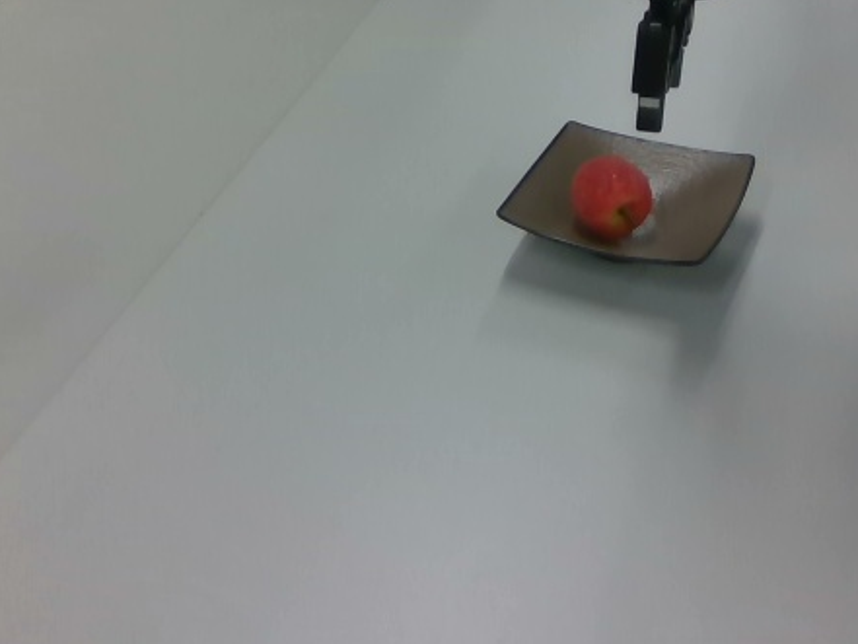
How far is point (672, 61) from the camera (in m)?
0.987
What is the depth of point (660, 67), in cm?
96.1
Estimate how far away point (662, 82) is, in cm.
96.5
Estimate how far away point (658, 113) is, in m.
1.007
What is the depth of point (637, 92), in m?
0.977
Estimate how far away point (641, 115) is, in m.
1.006
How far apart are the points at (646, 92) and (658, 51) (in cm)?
3.6
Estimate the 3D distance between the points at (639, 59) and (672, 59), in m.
0.040
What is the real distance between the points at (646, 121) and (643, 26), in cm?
9.1
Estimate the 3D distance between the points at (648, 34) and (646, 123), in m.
0.087
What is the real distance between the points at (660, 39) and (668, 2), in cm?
3.7
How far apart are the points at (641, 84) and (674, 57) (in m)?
0.040
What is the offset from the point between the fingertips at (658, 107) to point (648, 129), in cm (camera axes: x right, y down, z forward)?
-2.0, 2.4, -4.5
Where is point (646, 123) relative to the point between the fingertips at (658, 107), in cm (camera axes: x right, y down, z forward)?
-2.2, 1.9, -4.8
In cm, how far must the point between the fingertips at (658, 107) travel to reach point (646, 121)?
5.6
